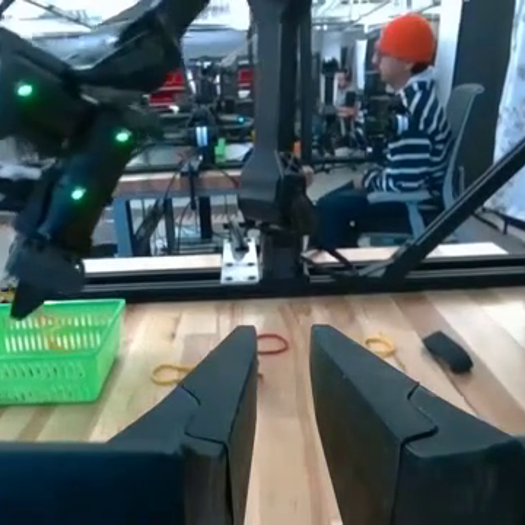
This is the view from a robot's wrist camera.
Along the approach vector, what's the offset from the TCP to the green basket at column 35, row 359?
25.1 centimeters.
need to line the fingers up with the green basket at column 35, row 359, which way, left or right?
Left, that's it.
